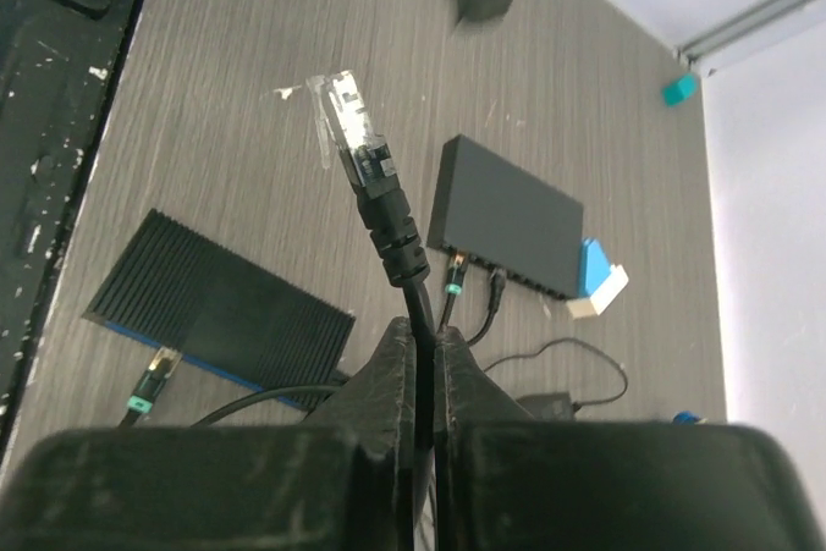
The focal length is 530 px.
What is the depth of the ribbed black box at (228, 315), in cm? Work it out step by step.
Actual size ≈ 6.7 cm
Opposite edges: (201, 367), (256, 264)
Size in the image = √((256 - 201)² + (367 - 264)²) = 117 px
Distance = focal length × actual size / size in the image = 530 × 6.7 / 117 = 30.4 cm
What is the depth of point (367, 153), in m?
0.102
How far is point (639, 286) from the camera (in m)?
0.597
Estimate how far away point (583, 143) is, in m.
0.586
